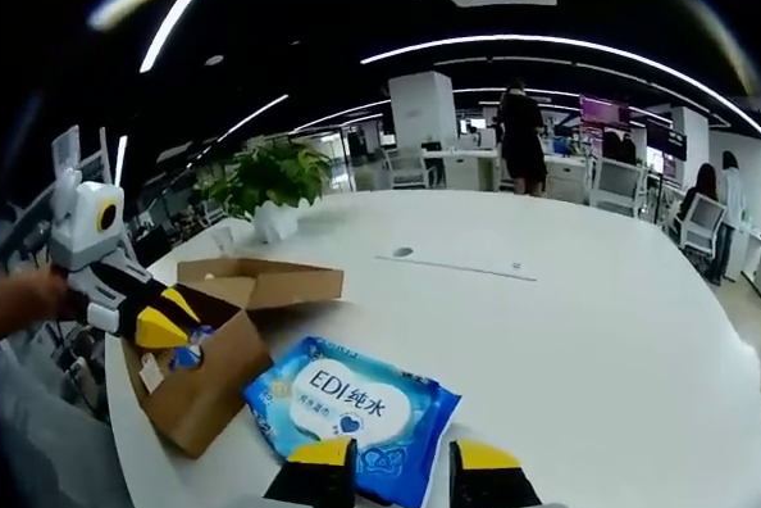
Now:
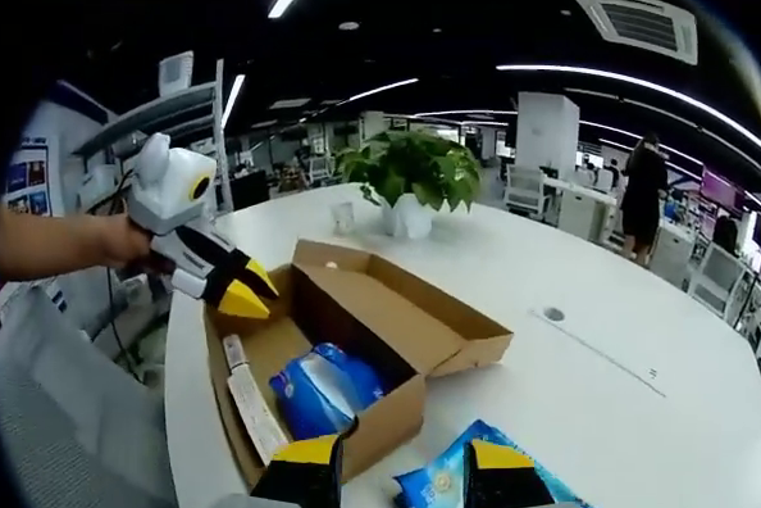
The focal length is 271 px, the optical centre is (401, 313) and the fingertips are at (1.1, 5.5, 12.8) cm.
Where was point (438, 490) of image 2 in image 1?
[276, 395]
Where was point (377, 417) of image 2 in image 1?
[214, 349]
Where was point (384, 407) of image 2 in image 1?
[218, 339]
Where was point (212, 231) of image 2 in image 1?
[127, 264]
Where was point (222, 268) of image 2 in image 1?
[135, 298]
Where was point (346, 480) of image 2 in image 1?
[224, 418]
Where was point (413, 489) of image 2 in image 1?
[252, 396]
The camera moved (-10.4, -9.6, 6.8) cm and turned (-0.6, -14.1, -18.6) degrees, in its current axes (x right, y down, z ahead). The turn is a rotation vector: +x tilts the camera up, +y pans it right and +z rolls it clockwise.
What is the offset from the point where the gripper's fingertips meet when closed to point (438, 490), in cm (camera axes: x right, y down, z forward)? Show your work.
In image 1: (276, 395)
Lens distortion: too large to triangulate
Depth ≈ 17.6 cm
Right of the camera ≈ 2.9 cm
Down from the camera ≈ 13.6 cm
Offset = (right, down, depth) − fingertips = (2.9, 13.6, 17.6) − (1.1, 5.5, 12.8) = (1.8, 8.1, 4.8) cm
Between the fingers? no
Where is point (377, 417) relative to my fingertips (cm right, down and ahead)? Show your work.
In image 1: (214, 349)
Lens distortion: too large to triangulate
Depth ≈ 18.9 cm
Right of the camera ≈ -1.8 cm
Down from the camera ≈ 7.6 cm
Offset = (right, down, depth) − fingertips = (-1.8, 7.6, 18.9) − (1.1, 5.5, 12.8) = (-2.9, 2.1, 6.1) cm
Between the fingers? no
